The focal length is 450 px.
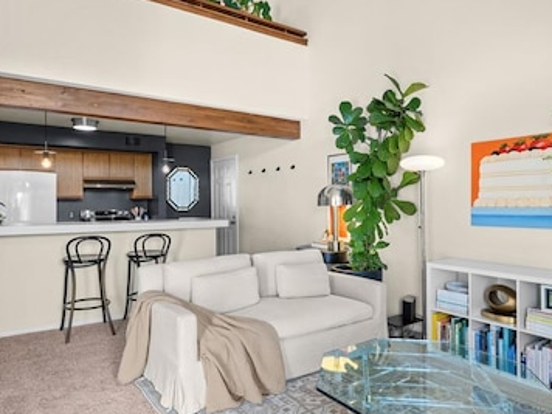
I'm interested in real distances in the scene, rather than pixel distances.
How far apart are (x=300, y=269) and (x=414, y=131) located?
1.75m

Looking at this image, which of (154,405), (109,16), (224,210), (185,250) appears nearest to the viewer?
(154,405)

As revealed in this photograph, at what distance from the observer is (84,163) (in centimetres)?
743

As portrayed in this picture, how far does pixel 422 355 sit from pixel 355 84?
3194 millimetres

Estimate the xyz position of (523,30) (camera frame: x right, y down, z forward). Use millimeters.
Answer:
(2013, -1438, 3603)

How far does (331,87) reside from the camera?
5.31 meters

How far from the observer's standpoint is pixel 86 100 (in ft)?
14.1

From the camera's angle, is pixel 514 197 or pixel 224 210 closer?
pixel 514 197

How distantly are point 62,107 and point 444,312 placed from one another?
3.79 metres

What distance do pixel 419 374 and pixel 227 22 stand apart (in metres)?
4.12

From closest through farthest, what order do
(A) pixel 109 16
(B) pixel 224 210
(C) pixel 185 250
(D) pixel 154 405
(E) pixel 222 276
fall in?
(D) pixel 154 405
(E) pixel 222 276
(A) pixel 109 16
(C) pixel 185 250
(B) pixel 224 210

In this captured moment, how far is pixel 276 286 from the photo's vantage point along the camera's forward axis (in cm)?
389

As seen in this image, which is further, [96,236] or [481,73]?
[96,236]

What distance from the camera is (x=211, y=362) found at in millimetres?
2811

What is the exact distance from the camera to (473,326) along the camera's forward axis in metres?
3.51

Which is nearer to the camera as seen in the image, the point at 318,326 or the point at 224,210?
the point at 318,326

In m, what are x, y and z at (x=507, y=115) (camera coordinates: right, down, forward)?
(1.93, -0.76, 3.70)

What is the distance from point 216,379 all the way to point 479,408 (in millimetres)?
1492

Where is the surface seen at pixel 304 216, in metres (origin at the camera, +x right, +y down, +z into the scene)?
(0.37, 0.12, 5.75)

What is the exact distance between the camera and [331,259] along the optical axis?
4780 millimetres

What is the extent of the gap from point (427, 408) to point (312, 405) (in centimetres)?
95

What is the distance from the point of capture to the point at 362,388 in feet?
7.59

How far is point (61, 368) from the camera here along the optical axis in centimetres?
356
